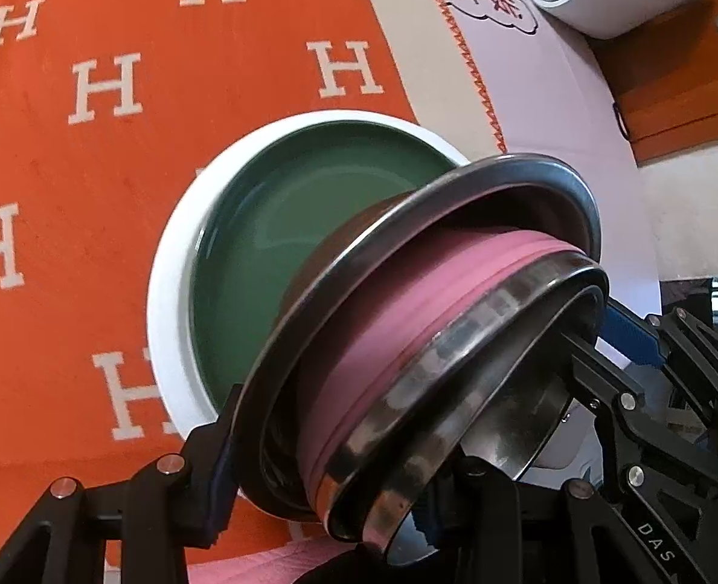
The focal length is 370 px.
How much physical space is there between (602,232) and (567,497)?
33.7 cm

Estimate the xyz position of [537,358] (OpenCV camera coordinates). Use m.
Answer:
(0.071, 0.026, 0.133)

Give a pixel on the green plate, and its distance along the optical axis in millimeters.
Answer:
(272, 254), 154 millimeters

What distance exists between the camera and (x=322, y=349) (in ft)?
0.30

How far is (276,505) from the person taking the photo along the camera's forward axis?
99 millimetres

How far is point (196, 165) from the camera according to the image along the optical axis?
0.574 feet

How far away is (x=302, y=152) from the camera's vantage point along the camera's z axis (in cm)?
15.7

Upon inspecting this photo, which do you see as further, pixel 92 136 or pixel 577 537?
pixel 92 136

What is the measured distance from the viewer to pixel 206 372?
0.424 ft

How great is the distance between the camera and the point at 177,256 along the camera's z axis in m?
0.15

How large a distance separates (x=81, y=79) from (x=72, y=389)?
0.587 ft

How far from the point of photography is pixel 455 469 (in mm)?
80

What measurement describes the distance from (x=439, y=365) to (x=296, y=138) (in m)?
0.12

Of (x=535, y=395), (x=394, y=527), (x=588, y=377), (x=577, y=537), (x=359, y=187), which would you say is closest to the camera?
(x=577, y=537)

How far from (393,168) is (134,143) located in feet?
0.46

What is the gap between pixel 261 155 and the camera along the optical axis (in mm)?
141

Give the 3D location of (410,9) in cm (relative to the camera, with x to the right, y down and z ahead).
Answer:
(5.1, -23.4, 24.2)

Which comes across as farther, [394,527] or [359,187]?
[359,187]
